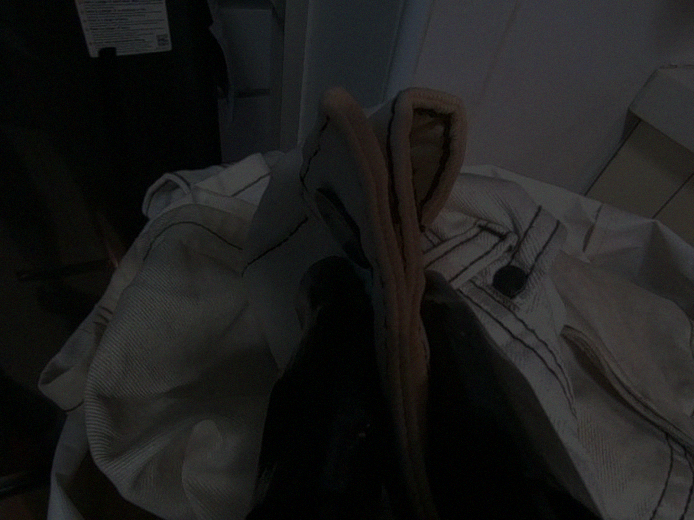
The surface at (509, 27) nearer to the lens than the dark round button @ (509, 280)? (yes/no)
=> no
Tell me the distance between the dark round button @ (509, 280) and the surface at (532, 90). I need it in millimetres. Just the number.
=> 219
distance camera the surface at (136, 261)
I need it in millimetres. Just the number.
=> 168
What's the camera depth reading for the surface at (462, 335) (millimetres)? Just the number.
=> 64
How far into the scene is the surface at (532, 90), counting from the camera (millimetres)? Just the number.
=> 279
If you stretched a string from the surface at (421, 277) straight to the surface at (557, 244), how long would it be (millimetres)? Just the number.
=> 63
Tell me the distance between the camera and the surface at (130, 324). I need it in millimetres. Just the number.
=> 123
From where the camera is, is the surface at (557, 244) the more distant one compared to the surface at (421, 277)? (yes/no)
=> yes
